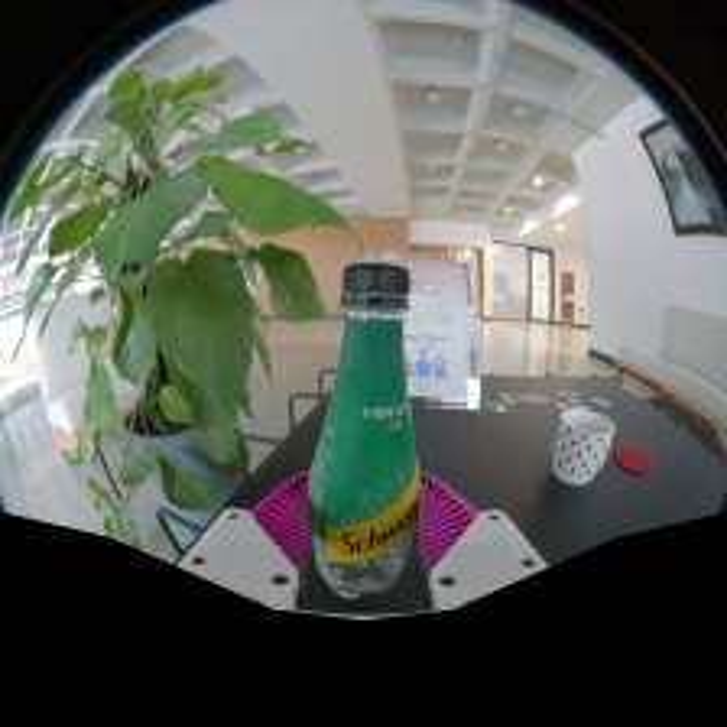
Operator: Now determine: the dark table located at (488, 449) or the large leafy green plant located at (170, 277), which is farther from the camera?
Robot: dark table
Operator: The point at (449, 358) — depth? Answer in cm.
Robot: 56.5
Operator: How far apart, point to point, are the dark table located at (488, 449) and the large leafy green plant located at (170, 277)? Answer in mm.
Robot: 534
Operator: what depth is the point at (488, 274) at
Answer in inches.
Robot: 278.9
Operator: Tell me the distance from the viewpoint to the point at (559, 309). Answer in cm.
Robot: 681.7
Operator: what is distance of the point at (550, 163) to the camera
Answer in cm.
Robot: 303.2
